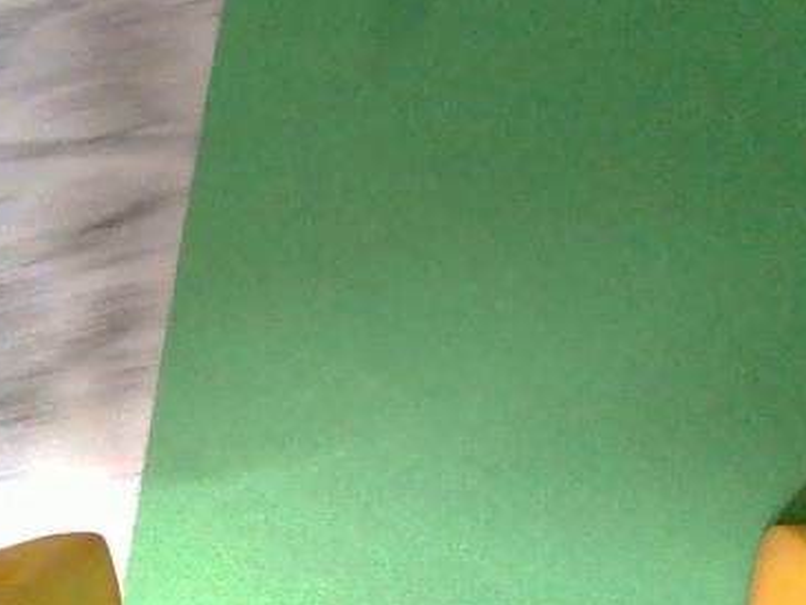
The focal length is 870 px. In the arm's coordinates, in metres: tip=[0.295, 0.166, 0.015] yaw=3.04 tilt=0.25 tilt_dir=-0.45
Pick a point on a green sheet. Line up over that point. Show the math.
Green sheet: pixel (672, 67)
Where the gripper would land: (451, 537)
Error right in the picture ≈ 0.020 m
Error up in the picture ≈ 0.053 m
Picture right, in the arm's axes = (cos(yaw), sin(yaw)) = (cos(3.04), sin(3.04)) = (-0.995, 0.101)
Picture up, in the arm's axes = (-sin(yaw), cos(yaw)) = (-0.101, -0.995)
Move = error right × picture right + error up × picture up = 0.020 × (-0.995, 0.101) + 0.053 × (-0.101, -0.995) = (-0.025, -0.051) m
Goal = tip + move = (0.295, 0.166) + (-0.025, -0.051) = (0.270, 0.115) m
Length of the move = √((-0.025)² + (-0.051)²) = 0.057 m
Already lined up (within 0.02 m)? 0.057 ≥ 0.02, so no
